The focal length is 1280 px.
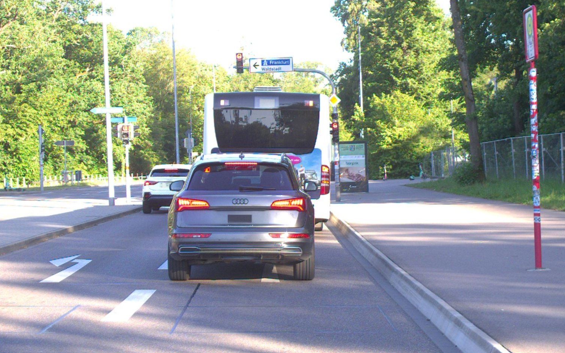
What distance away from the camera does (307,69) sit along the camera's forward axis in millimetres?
50575

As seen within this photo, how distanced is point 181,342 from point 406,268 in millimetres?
6021

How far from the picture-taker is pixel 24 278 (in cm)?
1703

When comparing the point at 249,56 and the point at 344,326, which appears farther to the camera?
the point at 249,56

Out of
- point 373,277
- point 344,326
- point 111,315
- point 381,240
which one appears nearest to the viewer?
point 344,326

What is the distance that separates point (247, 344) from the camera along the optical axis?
35.5 ft

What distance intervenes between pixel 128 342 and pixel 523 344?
341 centimetres

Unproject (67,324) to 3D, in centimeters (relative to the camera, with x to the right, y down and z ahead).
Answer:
(-208, 142, 1233)

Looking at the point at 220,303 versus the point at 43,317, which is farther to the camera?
the point at 220,303

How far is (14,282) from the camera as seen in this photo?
53.7 feet

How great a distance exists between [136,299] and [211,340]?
3494 mm

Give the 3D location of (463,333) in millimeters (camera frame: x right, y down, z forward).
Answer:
(1551, 1340, 11002)

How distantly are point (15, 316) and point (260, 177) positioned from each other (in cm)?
412

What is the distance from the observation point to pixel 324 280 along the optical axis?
643 inches

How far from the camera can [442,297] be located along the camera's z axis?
12939 mm

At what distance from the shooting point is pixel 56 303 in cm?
1390

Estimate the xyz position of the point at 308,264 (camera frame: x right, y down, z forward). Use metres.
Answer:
(0.32, 1.10, 16.11)

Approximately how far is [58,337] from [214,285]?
4936mm

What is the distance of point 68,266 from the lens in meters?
18.8

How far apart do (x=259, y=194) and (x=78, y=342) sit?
5113 millimetres

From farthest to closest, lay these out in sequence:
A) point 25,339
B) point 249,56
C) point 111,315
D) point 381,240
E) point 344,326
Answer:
point 249,56 > point 381,240 > point 111,315 > point 344,326 > point 25,339

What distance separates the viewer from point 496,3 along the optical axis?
52.8 meters

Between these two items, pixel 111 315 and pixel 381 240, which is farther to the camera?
pixel 381 240
